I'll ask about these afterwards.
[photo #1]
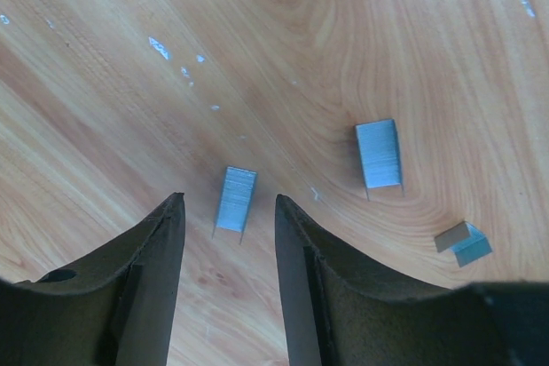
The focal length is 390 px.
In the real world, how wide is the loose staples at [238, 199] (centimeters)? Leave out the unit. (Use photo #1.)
1.3
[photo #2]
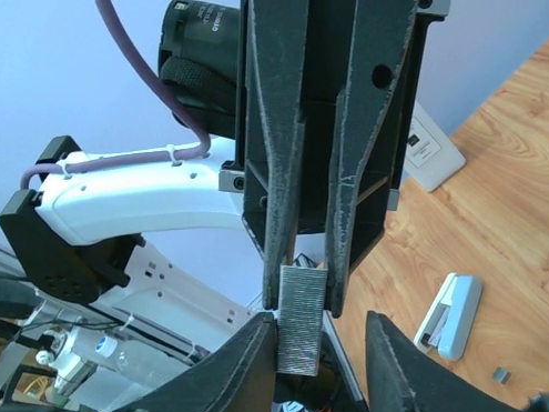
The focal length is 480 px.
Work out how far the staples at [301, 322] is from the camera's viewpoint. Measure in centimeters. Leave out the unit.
13.2
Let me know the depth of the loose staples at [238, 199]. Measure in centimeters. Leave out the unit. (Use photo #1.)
15.5
